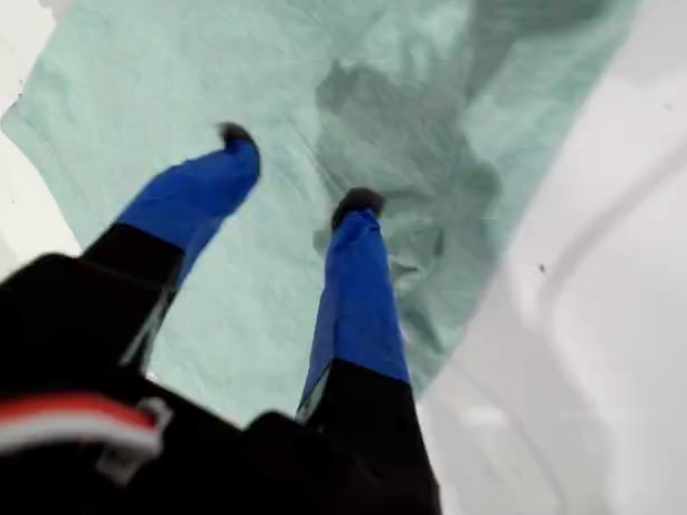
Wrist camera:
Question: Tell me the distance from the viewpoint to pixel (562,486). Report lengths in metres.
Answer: ~0.244m.

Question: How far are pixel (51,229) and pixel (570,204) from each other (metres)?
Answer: ~0.356m.

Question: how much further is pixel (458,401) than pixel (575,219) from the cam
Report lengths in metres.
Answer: ~0.055m.

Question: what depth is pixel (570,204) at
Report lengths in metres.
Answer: ~0.198m.

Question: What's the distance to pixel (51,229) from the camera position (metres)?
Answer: ~0.397m.

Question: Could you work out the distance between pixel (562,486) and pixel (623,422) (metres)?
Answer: ~0.047m.

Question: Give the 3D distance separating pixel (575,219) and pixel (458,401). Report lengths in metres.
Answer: ~0.102m.

